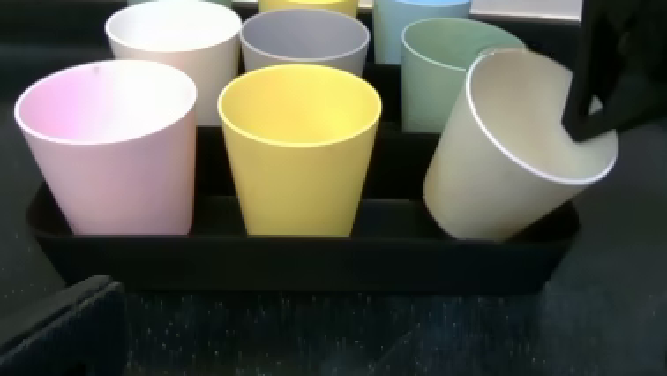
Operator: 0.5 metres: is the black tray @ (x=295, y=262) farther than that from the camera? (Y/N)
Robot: N
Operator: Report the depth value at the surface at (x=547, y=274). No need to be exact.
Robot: 28 centimetres.
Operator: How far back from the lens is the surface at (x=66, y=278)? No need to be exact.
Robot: I'd estimate 28 centimetres.
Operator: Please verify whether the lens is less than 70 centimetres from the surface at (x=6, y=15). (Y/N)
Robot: Y
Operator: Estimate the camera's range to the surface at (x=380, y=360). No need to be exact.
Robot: About 26 centimetres from the camera.
